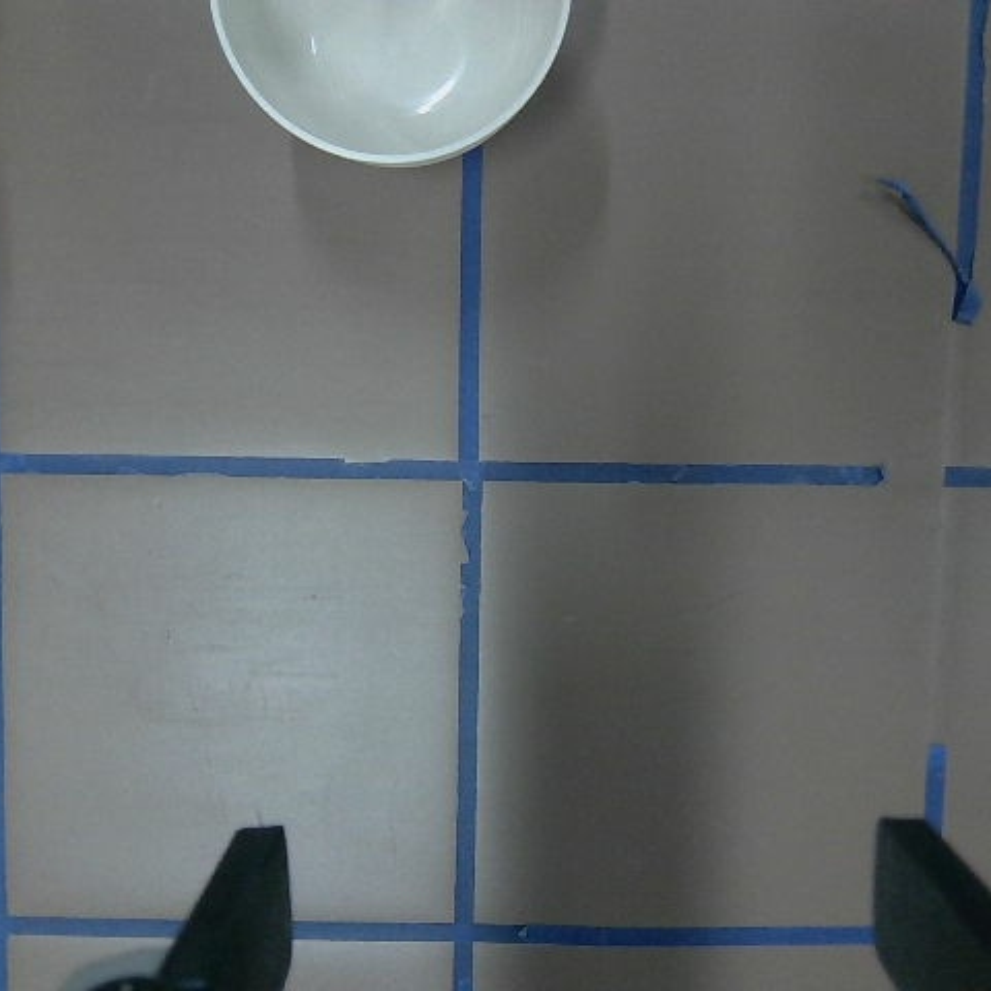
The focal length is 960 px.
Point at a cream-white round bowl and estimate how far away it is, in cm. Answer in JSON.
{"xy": [378, 81], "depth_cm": 46.0}
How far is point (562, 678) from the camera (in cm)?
48.9
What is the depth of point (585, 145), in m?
0.47
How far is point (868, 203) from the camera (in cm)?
47.2
